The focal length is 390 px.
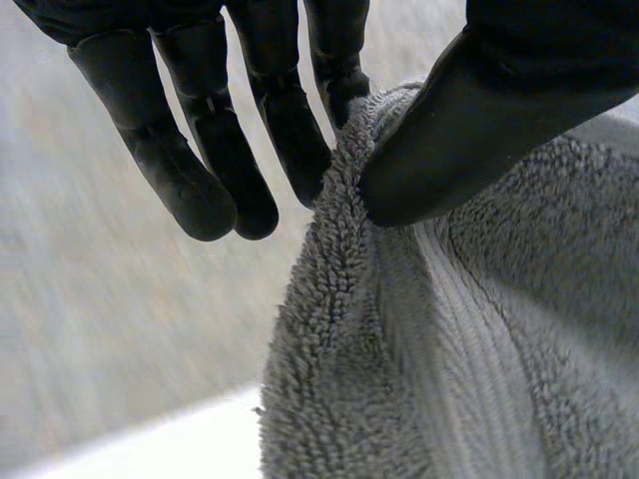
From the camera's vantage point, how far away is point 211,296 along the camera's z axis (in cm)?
55.7

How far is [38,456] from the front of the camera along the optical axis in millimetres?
486

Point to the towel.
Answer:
(449, 360)

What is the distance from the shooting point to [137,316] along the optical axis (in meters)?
0.523

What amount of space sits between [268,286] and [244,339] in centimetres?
8.5

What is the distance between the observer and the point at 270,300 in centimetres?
58.9

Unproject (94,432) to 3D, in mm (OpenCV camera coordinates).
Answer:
(-295, 248, 507)

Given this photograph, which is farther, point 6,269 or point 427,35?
point 427,35

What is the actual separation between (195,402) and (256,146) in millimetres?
378

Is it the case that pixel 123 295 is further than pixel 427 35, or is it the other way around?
pixel 427 35

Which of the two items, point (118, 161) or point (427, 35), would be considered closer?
point (118, 161)

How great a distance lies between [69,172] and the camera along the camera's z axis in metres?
0.488

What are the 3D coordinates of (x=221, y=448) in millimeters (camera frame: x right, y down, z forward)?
(-117, 243, 459)

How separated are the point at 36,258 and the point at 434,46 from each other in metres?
0.689

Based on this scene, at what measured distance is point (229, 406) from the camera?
545 mm

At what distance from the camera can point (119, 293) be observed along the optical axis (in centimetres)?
51.4

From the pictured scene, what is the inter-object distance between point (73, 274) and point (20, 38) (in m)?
0.291

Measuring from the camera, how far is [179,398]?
545mm
